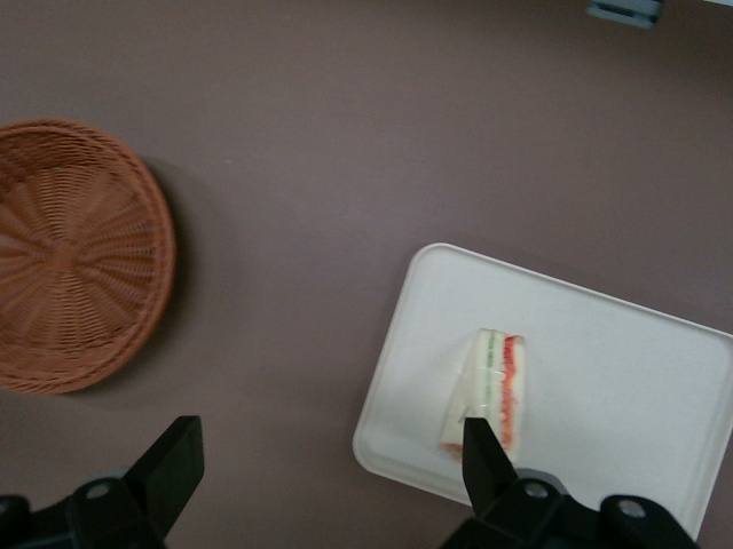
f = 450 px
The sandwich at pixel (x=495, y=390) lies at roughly 48.3 cm from the camera.
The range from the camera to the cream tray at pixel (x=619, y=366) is 48.1 cm.
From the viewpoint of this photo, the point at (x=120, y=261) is 50.4 cm away.
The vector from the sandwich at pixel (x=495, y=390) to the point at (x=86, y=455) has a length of 47.7 cm.
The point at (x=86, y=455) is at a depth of 51.6 cm.
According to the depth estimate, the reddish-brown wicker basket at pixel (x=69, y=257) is 50.8 cm from the camera.
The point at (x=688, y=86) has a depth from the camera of 48.7 cm.
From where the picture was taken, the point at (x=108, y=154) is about 47.6 cm away.
